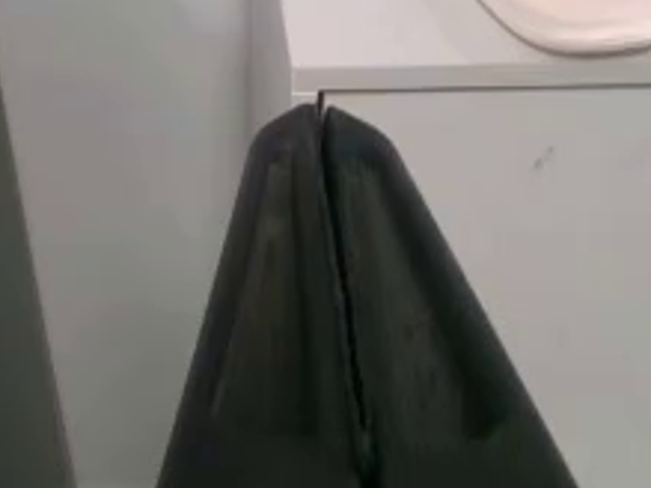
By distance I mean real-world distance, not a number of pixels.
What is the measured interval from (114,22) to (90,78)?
4.3cm

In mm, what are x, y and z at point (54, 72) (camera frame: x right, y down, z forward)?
(-169, -106, 587)

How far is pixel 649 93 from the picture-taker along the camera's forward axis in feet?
1.088

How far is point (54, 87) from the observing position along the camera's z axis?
593mm

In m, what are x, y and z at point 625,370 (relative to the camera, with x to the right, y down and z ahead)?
(0.130, 0.055, 0.441)

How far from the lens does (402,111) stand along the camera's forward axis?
0.325m

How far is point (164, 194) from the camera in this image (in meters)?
0.667

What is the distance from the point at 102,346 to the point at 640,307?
0.475 meters

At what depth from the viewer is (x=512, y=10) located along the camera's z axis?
1.076 feet

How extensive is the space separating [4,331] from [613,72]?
16.29 inches

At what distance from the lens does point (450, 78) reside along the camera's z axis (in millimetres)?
319

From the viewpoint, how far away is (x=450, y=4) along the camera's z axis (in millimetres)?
345

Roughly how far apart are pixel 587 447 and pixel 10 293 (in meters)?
0.356

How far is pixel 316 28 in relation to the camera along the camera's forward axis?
0.330 metres

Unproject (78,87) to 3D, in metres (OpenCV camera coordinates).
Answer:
(-0.156, -0.098, 0.597)

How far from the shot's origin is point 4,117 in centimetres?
58.9

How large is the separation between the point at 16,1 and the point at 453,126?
0.330m
